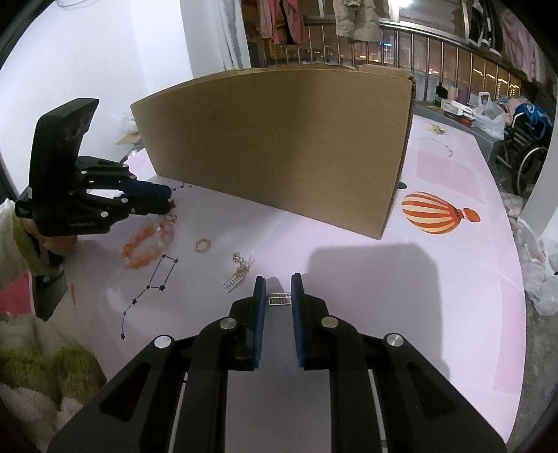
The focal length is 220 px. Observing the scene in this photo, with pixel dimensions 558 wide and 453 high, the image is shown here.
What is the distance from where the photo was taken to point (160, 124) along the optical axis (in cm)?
18.6

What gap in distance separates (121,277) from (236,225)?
0.117 metres

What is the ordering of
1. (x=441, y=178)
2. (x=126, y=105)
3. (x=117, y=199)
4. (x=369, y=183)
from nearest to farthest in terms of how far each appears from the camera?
(x=369, y=183)
(x=117, y=199)
(x=441, y=178)
(x=126, y=105)

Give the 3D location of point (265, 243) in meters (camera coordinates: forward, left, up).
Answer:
(0.161, 0.007, -0.009)

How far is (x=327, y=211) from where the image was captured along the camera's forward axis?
15.8 cm

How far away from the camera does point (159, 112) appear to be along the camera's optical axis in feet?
0.560

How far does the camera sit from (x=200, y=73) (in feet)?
3.292

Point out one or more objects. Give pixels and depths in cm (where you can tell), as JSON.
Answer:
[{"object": "ring", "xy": [202, 245]}, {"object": "pink table", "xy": [436, 296], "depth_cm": 11.0}, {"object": "small silver ladder-shaped earring", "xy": [279, 299], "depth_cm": 12.7}, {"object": "bracelet", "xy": [146, 243]}]

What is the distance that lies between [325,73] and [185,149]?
0.524 ft

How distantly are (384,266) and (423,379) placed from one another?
9.7 cm

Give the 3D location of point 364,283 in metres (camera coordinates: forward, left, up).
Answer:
(0.127, -0.057, -0.034)

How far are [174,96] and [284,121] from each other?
0.109 meters

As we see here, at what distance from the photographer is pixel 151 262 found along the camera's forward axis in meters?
0.159

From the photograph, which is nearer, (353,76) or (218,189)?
(353,76)

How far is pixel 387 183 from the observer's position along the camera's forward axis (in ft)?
0.375

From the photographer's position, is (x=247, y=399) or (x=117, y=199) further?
(x=117, y=199)

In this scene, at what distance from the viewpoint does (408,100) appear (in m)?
0.074

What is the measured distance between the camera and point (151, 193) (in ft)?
0.630
